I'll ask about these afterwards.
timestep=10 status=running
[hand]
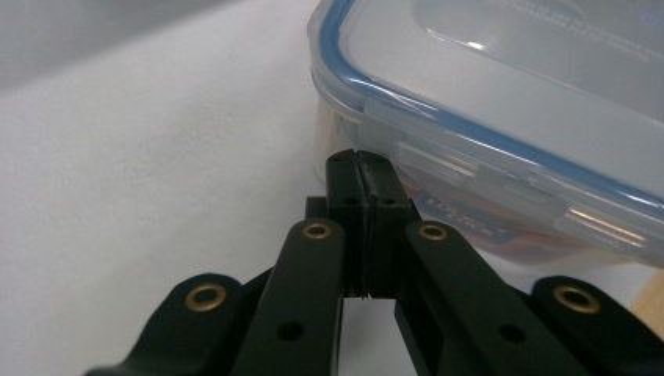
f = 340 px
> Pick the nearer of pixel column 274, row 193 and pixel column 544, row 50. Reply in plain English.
Pixel column 274, row 193 and pixel column 544, row 50 differ in depth, and the closer of them is pixel column 274, row 193.
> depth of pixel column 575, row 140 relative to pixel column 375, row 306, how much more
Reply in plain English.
The camera's distance to pixel column 575, row 140 is greater than its distance to pixel column 375, row 306 by 47 millimetres.
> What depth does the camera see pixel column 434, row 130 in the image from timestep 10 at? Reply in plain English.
Relative to the camera, pixel column 434, row 130 in the image from timestep 10 sits at a depth of 100 millimetres.
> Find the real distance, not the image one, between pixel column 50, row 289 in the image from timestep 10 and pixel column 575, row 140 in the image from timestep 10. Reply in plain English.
The distance from pixel column 50, row 289 in the image from timestep 10 to pixel column 575, row 140 in the image from timestep 10 is 229 millimetres.
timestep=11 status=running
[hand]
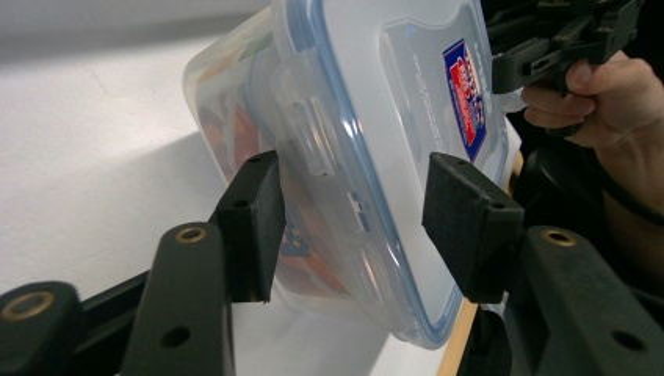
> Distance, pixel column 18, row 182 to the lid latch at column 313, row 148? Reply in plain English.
The 3D distance between pixel column 18, row 182 and the lid latch at column 313, row 148 comes to 98 millimetres.
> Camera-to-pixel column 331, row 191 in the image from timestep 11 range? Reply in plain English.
Looking through the camera, pixel column 331, row 191 in the image from timestep 11 is about 100 millimetres away.
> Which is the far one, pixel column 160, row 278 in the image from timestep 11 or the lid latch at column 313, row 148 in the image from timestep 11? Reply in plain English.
Seen from the camera, of pixel column 160, row 278 in the image from timestep 11 and the lid latch at column 313, row 148 in the image from timestep 11 the further one is the lid latch at column 313, row 148 in the image from timestep 11.
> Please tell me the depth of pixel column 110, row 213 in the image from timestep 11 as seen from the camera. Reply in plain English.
Along the camera's viewing axis, pixel column 110, row 213 in the image from timestep 11 is 122 millimetres out.
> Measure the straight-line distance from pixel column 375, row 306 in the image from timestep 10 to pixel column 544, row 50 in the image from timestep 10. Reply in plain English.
The direct distance between pixel column 375, row 306 in the image from timestep 10 and pixel column 544, row 50 in the image from timestep 10 works out to 177 millimetres.
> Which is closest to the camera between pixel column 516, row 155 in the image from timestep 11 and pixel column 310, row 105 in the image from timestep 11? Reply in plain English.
In the depth comparison of pixel column 516, row 155 in the image from timestep 11 and pixel column 310, row 105 in the image from timestep 11, the closer one is pixel column 310, row 105 in the image from timestep 11.
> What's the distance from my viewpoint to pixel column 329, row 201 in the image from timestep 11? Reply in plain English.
Along the camera's viewing axis, pixel column 329, row 201 in the image from timestep 11 is 103 millimetres out.
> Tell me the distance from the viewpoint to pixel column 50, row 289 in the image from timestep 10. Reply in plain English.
The estimated depth of pixel column 50, row 289 in the image from timestep 10 from the camera is 112 millimetres.
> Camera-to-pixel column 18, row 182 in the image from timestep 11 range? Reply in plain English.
Relative to the camera, pixel column 18, row 182 in the image from timestep 11 sits at a depth of 109 millimetres.
